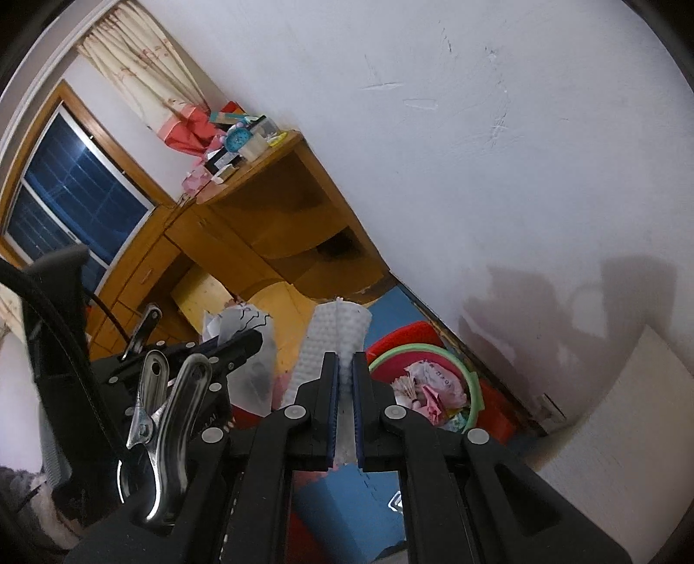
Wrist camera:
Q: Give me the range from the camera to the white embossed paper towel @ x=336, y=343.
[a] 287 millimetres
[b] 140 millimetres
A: b
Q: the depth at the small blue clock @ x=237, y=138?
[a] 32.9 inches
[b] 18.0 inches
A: a
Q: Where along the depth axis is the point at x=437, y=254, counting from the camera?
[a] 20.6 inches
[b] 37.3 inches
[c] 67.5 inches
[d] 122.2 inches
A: a
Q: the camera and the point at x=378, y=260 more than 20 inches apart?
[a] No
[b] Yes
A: b
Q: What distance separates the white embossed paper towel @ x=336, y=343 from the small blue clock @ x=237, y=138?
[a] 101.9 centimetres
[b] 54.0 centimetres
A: a
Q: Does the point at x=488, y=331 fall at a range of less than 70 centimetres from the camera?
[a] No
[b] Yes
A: b
